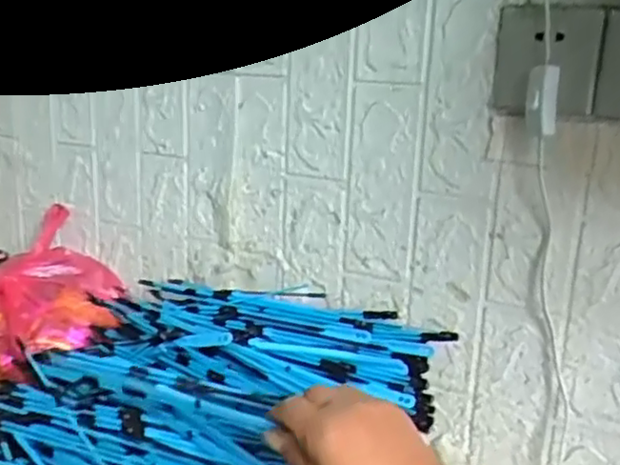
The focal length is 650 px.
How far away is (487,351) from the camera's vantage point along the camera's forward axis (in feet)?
2.057

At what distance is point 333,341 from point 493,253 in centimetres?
17.3

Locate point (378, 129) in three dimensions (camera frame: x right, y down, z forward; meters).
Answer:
(0.068, -0.103, 0.645)

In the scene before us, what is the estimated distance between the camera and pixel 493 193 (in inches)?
23.50

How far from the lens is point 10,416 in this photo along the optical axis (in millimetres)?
534

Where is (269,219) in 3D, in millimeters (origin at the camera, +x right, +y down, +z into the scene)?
(-46, -14, 733)

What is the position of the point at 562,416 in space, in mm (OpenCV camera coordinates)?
(235, 171, 593)

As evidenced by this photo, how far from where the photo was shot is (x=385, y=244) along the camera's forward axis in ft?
2.178

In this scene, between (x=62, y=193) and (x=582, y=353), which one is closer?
(x=582, y=353)

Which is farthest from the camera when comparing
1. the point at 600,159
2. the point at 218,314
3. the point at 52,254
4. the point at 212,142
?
the point at 52,254

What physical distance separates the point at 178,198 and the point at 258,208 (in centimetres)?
11.6

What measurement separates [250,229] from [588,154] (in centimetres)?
37.1

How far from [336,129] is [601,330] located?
1.045ft

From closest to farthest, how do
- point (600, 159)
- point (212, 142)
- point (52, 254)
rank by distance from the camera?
point (600, 159)
point (212, 142)
point (52, 254)

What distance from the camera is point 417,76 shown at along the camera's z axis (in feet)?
2.014

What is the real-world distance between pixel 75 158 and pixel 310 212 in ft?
1.175

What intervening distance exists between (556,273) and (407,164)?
0.176 m

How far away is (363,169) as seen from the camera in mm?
661

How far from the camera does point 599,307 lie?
560 mm

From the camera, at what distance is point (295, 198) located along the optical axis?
27.99 inches

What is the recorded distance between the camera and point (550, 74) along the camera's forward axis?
0.523 meters

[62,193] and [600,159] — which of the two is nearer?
[600,159]

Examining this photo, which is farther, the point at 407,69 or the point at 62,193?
the point at 62,193
